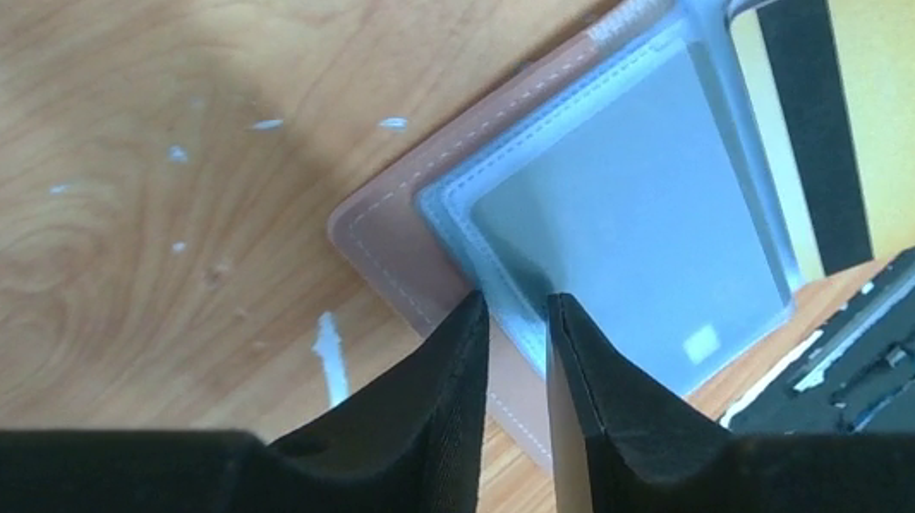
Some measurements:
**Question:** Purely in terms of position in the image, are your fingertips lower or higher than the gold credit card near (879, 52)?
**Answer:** lower

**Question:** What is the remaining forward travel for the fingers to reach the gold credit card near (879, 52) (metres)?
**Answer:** 0.038 metres

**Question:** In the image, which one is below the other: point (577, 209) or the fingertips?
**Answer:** the fingertips

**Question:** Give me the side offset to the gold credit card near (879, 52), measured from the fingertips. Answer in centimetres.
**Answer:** 7.2 centimetres right

